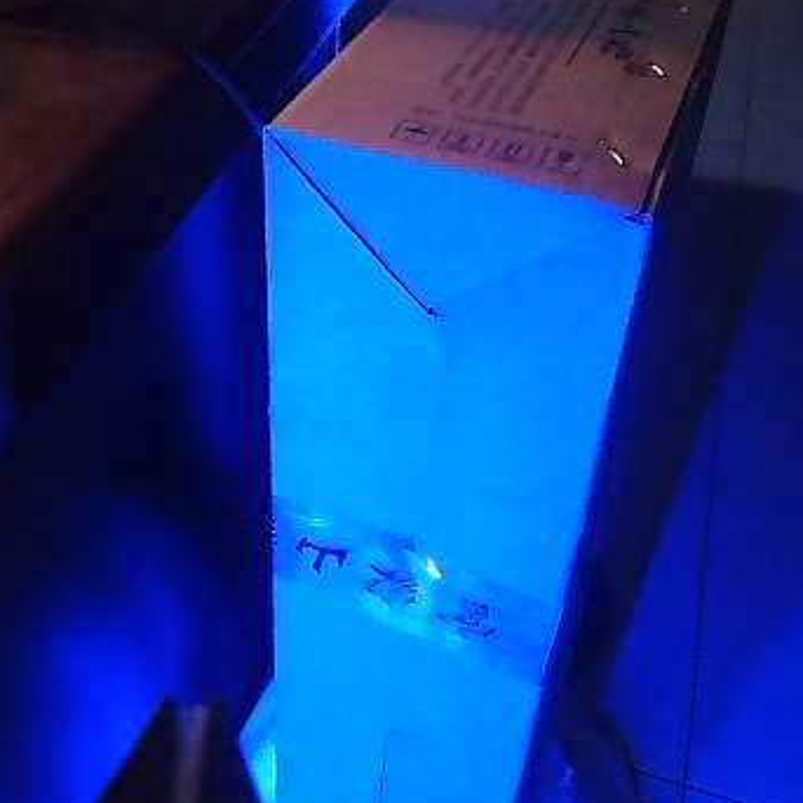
Question: The cardboard box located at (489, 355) is to the right of the end effector, true? Answer yes or no.
Answer: Yes.

Question: How far must the end effector move forward until its tips are level with the cardboard box?
Answer: That'd be 20.9cm.

